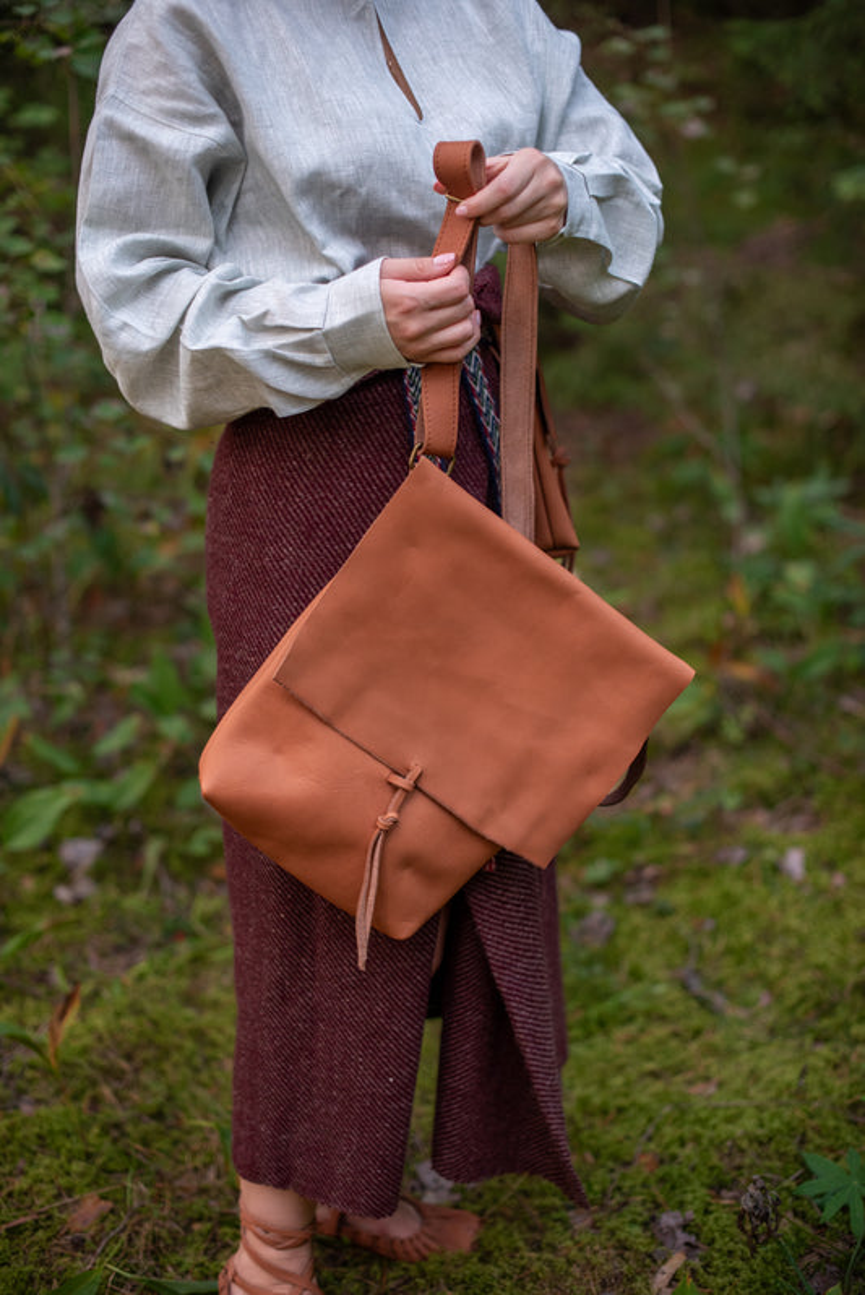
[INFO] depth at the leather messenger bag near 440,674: 102 centimeters.
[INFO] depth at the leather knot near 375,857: 102 centimeters.
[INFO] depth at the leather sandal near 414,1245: 129 centimeters.
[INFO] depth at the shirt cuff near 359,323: 97 centimeters.
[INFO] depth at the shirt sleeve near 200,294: 99 centimeters.
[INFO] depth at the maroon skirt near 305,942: 114 centimeters.
